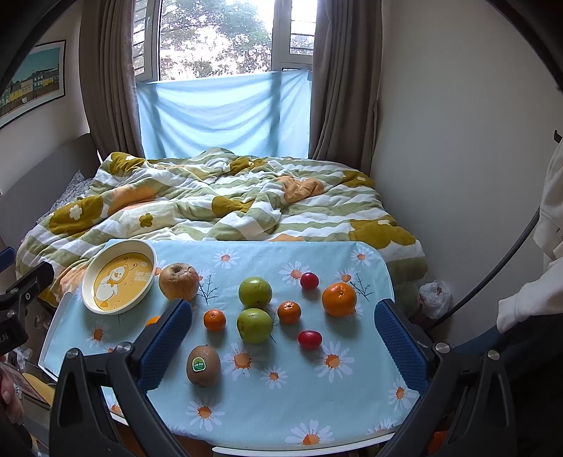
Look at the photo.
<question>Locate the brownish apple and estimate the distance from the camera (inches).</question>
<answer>column 178, row 281, 12.3 inches</answer>
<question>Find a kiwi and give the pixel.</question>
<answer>column 203, row 366</answer>
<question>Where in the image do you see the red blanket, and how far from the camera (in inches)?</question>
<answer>I'd need a view that shows the red blanket, and this one doesn't.</answer>
